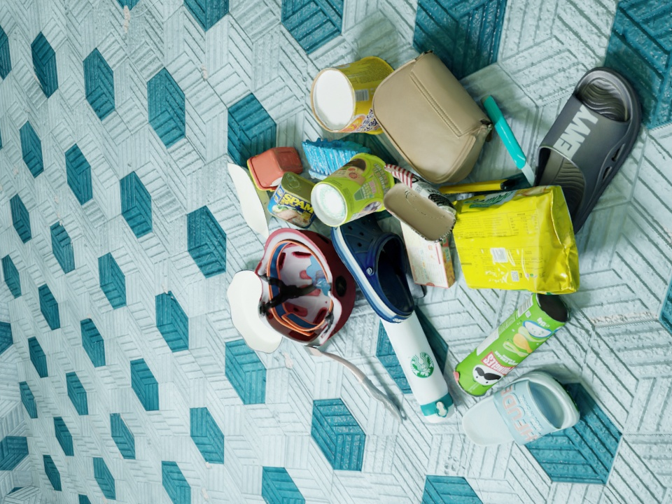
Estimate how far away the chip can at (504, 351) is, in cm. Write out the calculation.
Edge pixels: (461, 388), (561, 298)
Actual span parallel to the image plane ≈ 22.1 cm
Span in the image = √((561 - 461)² + (388 - 298)²) = 135 px
Focal length ≈ 640 px
Distance from the camera = focal length · actual span / span in the image = 640 · 22.1 / 135 = 104.8 cm
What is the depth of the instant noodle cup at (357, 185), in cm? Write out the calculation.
Edge pixels: (314, 214), (385, 163)
Actual span parallel to the image plane ≈ 15.1 cm
Span in the image = √((385 - 314)² + (214 - 163)²) = 87 px
Distance from the camera = focal length · actual span / span in the image = 640 · 15.1 / 87 = 111.1 cm
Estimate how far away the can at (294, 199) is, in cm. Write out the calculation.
Edge pixels: (270, 198), (314, 217)
Actual span parallel to the image plane ≈ 9.7 cm
Span in the image = √((314 - 270)² + (217 - 198)²) = 48 px
Distance from the camera = focal length · actual span / span in the image = 640 · 9.7 / 48 = 129.3 cm
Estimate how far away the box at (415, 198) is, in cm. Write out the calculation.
Edge pixels: (385, 167), (456, 221)
Actual span parallel to the image plane ≈ 14.6 cm
Span in the image = √((456 - 385)² + (221 - 167)²) = 89 px
Distance from the camera = focal length · actual span / span in the image = 640 · 14.6 / 89 = 105.0 cm
